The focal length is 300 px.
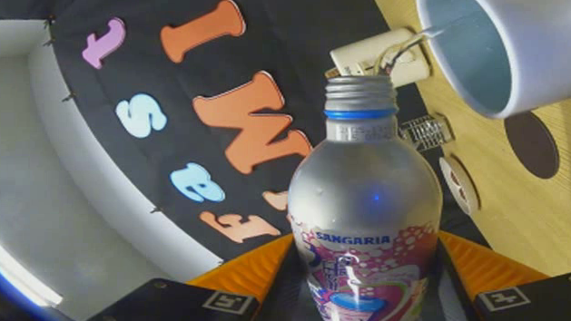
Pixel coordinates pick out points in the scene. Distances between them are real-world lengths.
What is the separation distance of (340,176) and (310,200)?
0.015 metres

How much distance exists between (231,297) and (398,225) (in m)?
0.062

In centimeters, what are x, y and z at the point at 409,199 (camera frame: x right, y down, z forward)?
(4.1, 1.6, 9.4)

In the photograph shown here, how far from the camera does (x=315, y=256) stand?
0.362 feet

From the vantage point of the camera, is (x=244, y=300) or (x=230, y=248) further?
(x=230, y=248)

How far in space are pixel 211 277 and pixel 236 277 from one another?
0.034ft

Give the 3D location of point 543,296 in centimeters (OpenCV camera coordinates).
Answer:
(6.8, 4.9, 5.2)

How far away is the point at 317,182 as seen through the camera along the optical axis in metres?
0.104

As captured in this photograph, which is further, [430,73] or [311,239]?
[430,73]

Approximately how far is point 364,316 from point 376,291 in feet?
0.068

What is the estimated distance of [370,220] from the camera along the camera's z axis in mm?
94

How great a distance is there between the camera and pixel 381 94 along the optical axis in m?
0.097

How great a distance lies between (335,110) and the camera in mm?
102

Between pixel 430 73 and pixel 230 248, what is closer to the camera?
pixel 430 73

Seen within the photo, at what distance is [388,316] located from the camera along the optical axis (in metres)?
0.111

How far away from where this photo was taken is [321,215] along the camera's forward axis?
101 millimetres

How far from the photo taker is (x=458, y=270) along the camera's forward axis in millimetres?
88

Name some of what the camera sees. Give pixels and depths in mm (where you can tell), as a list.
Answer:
- white cup (539, 39)
- bottle (364, 219): 95 mm
- dark coaster (532, 145)
